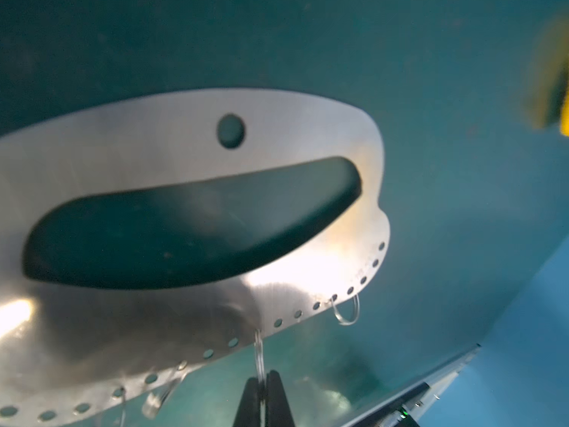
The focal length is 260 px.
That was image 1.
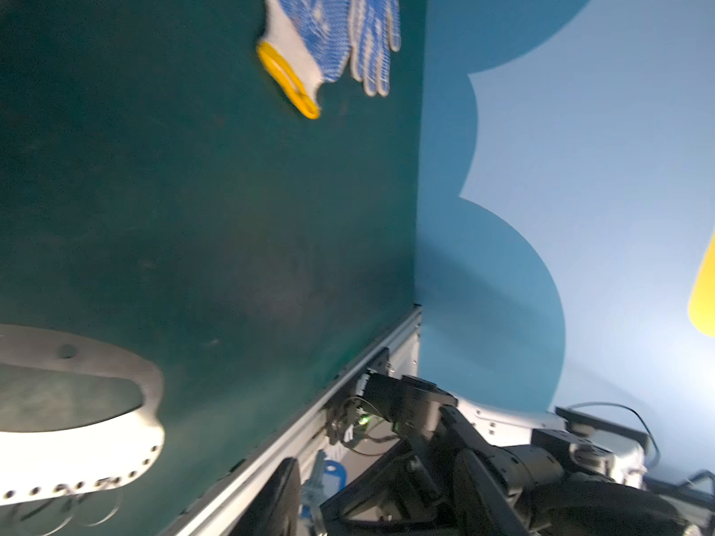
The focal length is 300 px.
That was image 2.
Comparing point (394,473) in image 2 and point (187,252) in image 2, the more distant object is point (187,252) in image 2.
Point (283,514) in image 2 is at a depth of 3 inches.
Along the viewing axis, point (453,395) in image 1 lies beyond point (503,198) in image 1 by 15 inches.
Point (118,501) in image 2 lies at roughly 8 inches from the camera.
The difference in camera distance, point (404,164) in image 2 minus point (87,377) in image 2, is 15 inches.
